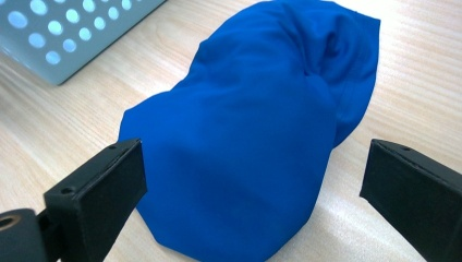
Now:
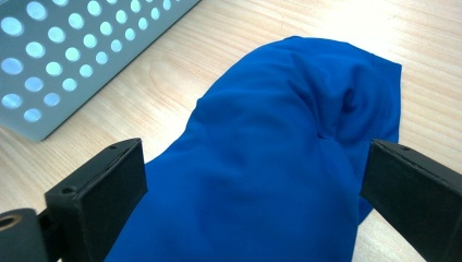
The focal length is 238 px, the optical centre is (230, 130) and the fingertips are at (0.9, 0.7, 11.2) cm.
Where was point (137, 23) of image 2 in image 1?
out of view
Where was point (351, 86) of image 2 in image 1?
[334, 32]
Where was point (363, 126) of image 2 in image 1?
[344, 67]
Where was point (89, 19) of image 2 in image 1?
out of view
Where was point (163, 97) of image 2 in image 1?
[169, 50]
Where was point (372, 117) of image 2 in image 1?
[352, 60]
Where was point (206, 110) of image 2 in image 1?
[207, 51]
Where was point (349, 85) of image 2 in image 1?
[332, 30]
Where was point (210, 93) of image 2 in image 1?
[211, 37]
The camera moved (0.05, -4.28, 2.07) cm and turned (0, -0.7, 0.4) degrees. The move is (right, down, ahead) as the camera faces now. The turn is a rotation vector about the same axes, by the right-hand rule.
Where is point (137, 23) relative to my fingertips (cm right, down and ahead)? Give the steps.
Match in image 1: out of view, so can't triangulate
Estimated depth ≈ 18.9 cm
Right of the camera = (x - centre x) × depth / focal length = (137 - 230) × 18.9 / 238 = -7.4 cm
Down from the camera = (y - centre y) × depth / focal length = (23 - 130) × 18.9 / 238 = -8.5 cm
Offset = (right, down, depth) - fingertips = (-7.4, -8.5, 18.9) - (0.9, 0.7, 11.2) = (-8.3, -9.2, 7.7) cm
Would closing now pinch that exact spot? no
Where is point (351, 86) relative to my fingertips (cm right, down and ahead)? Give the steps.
Match in image 1: (334, 32)
Lens distortion: small
Without the rotation = (334, 32) rotated by (0, 0.7, -0.4) degrees = (337, 31)
Parallax in y = 31 - 86 = -55 px
Pixels from centre = 31 - 130 = -99 px
Depth = (focal length × move down - pixels from centre × move ahead) / parallax = (238 × (-4.28) - (-99) × 2.07) / (-55) = (-1018.64 - (-204.93)) / (-55) = -813.71 / (-55) = 14.8 cm
Right of the camera = (x - centre x) × depth / focal length = (351 - 230) × 14.8 / 238 = 7.5 cm
Down from the camera = (y - centre y) × depth / focal length = (86 - 130) × 14.8 / 238 = -2.7 cm
Offset = (right, down, depth) - fingertips = (7.5, -2.7, 14.8) - (0.9, 0.7, 11.2) = (6.6, -3.4, 3.6) cm
Would closing now pinch that exact spot? no
